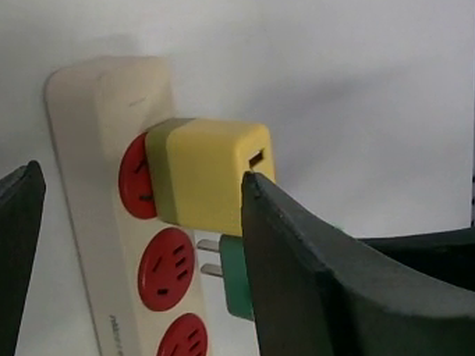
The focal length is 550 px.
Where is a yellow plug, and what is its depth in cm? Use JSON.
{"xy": [199, 157], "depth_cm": 20.2}
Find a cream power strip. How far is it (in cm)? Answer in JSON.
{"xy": [103, 102], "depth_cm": 20.8}
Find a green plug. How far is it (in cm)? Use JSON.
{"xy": [230, 251], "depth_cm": 21.5}
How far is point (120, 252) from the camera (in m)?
0.223
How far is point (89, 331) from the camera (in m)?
0.251
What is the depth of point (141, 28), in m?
0.256
